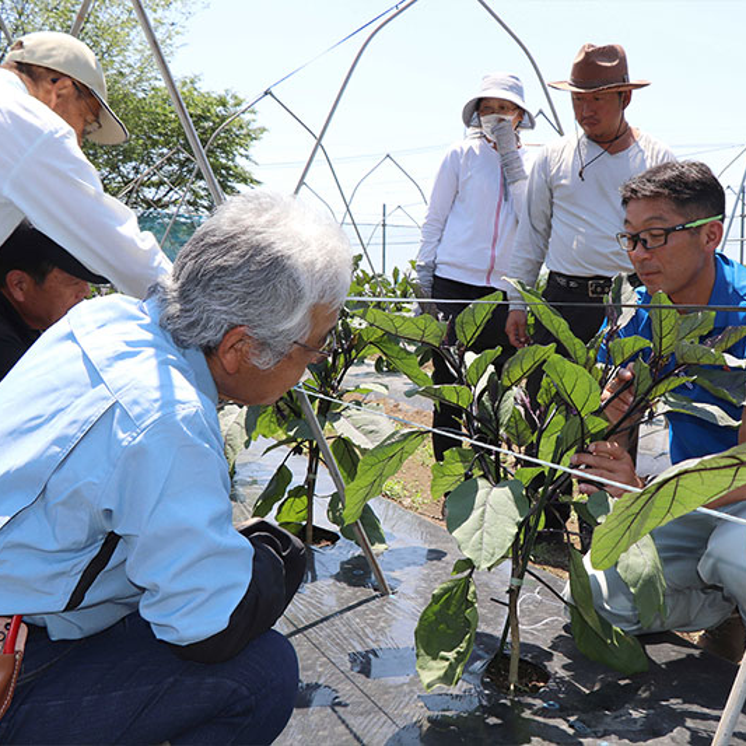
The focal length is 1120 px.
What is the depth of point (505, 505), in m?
1.879
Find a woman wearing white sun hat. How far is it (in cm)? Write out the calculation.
Pixel: (475, 221)
Opposite edges: (435, 456), (500, 73)
Apparent size = sqrt((500 - 435)^2 + (456 - 73)^2) = 388 px
Actual size ≈ 113.5 cm
Distance = focal length * actual size / apparent size = 1120 * 113.5 / 388 = 327.6 cm
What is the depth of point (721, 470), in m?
1.376
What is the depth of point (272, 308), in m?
1.656
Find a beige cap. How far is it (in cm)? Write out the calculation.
Pixel: (76, 69)
Opposite edges: (34, 32), (126, 139)
Apparent size = sqrt((126 - 34)^2 + (139 - 32)^2) = 141 px
Actual size ≈ 28.2 cm
Distance = focal length * actual size / apparent size = 1120 * 28.2 / 141 = 224.0 cm
